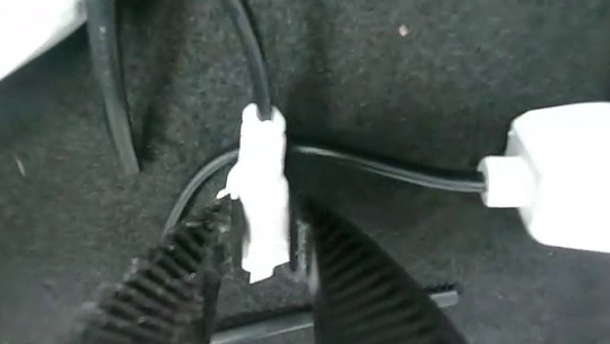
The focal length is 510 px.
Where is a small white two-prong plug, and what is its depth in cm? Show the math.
Location: (264, 187)
Endpoints: (248, 105), (258, 281)
Span in the image = √((258 - 248)² + (281 - 105)²) = 176 px
Physical span ≈ 4.2 cm
Depth = focal length × physical span / span in the image = 510 × 4.2 / 176 = 12.2 cm
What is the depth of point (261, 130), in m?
0.110
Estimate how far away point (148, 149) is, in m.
0.128
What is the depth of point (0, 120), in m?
0.125
